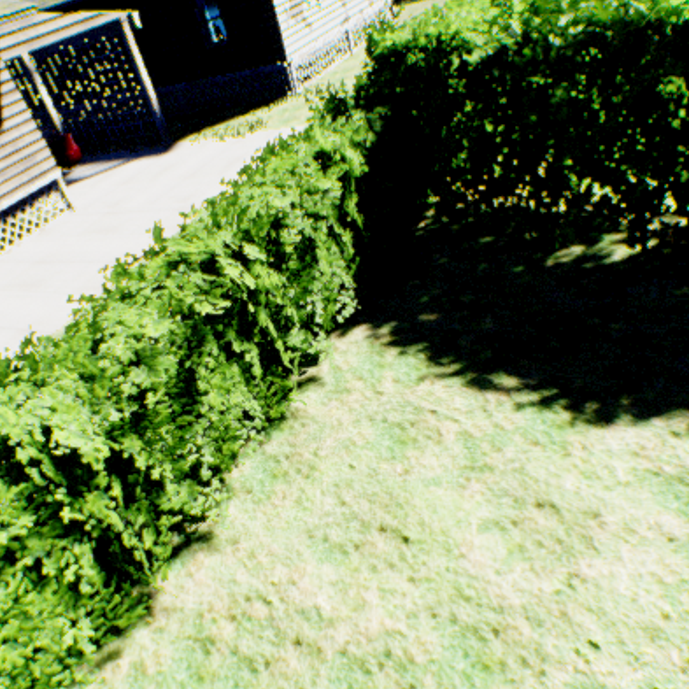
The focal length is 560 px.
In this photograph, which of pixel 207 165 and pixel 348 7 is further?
pixel 348 7

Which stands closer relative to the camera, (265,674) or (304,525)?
(265,674)

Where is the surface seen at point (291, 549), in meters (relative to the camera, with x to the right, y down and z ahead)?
(-0.49, 1.91, 5.02)

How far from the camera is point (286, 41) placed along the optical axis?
1974 centimetres

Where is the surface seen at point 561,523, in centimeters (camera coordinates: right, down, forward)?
(181, 152, 473)

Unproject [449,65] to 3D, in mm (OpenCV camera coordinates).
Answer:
(1291, -3470, 7578)

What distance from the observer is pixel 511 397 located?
6.09 metres

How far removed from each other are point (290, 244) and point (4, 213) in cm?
1106

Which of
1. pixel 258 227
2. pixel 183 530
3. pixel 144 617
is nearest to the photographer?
pixel 144 617

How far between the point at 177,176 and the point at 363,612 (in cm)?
1428

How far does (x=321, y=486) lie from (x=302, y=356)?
68.8 inches

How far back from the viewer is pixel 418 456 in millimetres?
5655

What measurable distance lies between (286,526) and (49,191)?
13.5m

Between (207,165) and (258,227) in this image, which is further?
(207,165)

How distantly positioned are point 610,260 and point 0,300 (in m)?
11.4

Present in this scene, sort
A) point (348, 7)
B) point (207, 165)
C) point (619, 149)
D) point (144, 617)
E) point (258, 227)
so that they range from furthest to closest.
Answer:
point (348, 7), point (207, 165), point (619, 149), point (258, 227), point (144, 617)

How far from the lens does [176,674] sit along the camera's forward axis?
424 centimetres

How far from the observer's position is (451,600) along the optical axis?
4.35 meters

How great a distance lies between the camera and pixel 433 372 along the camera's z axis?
6.68 m

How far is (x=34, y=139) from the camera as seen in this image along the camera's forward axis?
1438cm

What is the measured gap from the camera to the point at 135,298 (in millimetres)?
5302

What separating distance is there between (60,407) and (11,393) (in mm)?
762

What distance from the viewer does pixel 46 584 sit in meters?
3.79
